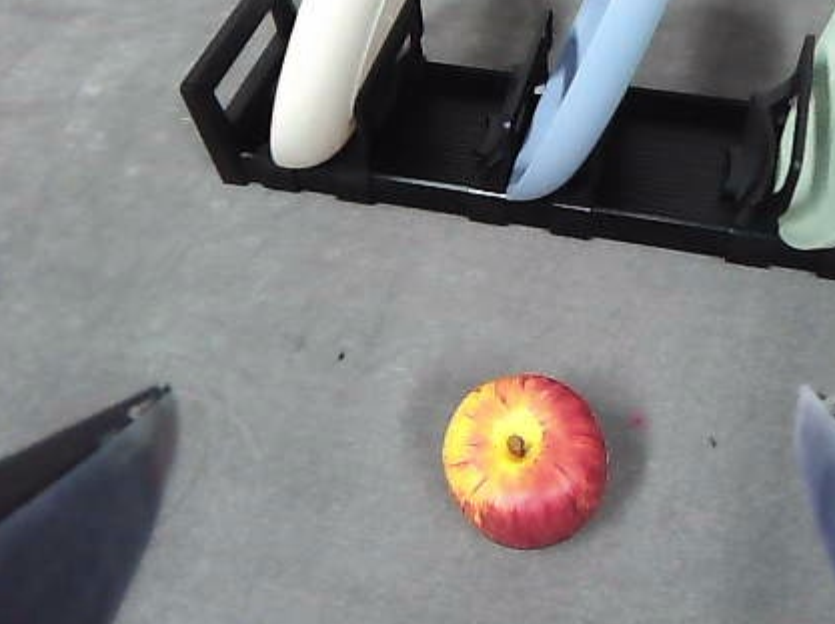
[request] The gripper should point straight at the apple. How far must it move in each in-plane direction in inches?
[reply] right 0.3 in / down 5.8 in
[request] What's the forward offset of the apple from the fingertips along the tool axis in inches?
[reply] about 8.1 in
